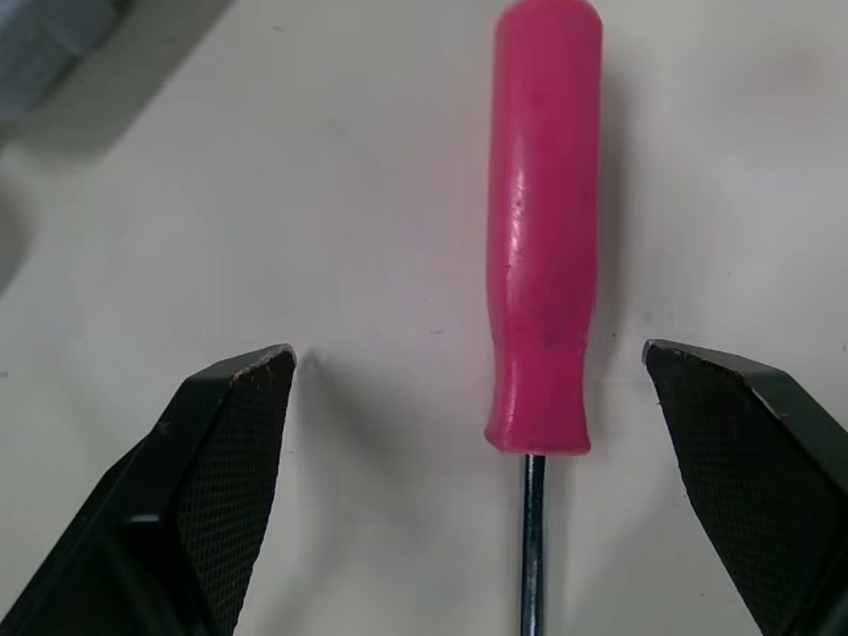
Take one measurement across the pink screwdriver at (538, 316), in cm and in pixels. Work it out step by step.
True size ≈ 1.8 cm
Opposite edges: (490, 316), (589, 318)
Size in pixels = √((589 - 490)² + (318 - 316)²) = 99 px
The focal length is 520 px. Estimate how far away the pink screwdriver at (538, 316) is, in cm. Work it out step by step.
Depth = focal length · true size / size in pixels = 520 · 1.8 / 99 = 9.5 cm
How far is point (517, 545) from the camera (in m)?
0.103
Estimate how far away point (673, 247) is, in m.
0.110
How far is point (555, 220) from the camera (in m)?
0.093
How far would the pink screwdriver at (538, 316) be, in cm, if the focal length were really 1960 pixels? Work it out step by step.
Depth = focal length · true size / size in pixels = 1960 · 1.8 / 99 = 35.6 cm
